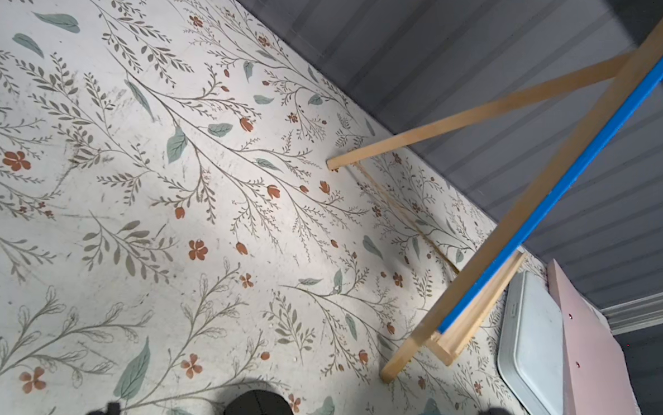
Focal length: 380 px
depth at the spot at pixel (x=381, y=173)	51.2cm
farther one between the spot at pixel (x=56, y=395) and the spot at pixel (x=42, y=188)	the spot at pixel (x=42, y=188)
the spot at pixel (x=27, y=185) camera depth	21.8cm
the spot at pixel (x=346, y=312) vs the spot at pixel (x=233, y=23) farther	the spot at pixel (x=233, y=23)
